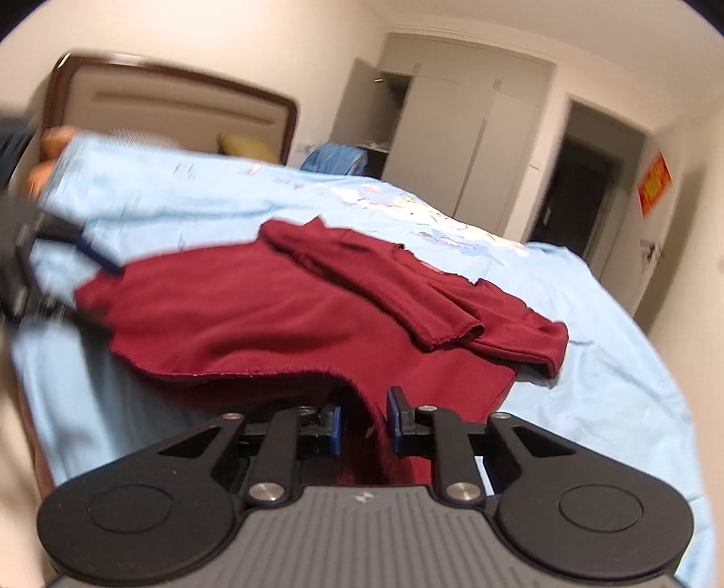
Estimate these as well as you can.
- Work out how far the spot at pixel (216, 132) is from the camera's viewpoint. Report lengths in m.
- 1.71m
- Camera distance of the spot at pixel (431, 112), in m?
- 2.76m
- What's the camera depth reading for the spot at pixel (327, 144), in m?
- 2.84m
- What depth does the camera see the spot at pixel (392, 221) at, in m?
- 1.03m
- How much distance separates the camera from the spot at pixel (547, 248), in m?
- 1.51m
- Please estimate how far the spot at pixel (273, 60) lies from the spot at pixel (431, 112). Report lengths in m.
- 1.56m
